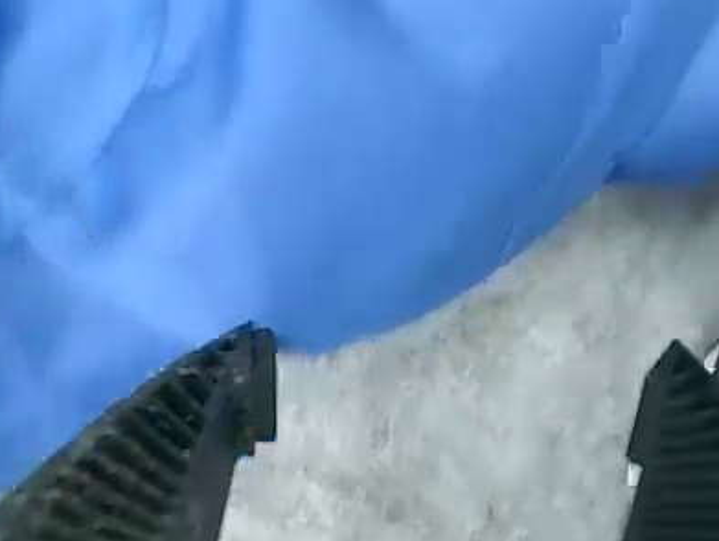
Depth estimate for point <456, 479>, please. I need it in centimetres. 23.2cm.
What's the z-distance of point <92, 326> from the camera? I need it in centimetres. 20.0cm.
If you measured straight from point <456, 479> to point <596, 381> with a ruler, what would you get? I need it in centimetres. 4.6cm.
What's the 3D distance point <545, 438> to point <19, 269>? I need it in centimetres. 14.2cm.
